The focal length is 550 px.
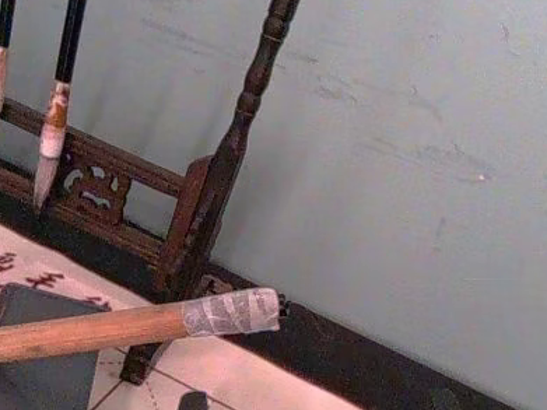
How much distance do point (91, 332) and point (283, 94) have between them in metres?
0.252

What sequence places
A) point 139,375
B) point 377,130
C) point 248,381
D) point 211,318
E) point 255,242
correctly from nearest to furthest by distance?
point 211,318 < point 139,375 < point 248,381 < point 377,130 < point 255,242

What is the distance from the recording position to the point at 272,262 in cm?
44.3

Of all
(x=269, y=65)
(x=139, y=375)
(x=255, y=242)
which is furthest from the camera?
(x=255, y=242)

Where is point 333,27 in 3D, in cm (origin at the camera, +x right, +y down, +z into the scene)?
(4.1, -12.0, 37.7)

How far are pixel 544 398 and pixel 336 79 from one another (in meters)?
0.290

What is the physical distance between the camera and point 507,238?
38.4cm

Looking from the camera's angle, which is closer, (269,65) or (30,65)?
(269,65)

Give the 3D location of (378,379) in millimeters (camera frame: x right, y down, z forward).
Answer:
(76, 126, 388)

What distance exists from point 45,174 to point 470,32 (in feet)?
0.901

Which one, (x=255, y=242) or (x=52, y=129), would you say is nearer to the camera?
(x=52, y=129)

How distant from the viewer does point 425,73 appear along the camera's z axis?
368mm

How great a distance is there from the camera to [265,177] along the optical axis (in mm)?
424

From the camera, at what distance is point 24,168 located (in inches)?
18.54

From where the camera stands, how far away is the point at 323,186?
0.412 meters

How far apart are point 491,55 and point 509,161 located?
0.071m

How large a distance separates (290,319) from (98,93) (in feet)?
0.766

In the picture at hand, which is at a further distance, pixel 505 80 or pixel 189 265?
pixel 505 80

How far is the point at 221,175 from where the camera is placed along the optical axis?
30.3 cm

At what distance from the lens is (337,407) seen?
1.126ft

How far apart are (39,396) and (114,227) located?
0.475ft

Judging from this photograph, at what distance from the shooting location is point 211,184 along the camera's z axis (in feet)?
1.003

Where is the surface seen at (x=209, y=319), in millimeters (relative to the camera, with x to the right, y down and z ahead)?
(-22, 39, 186)
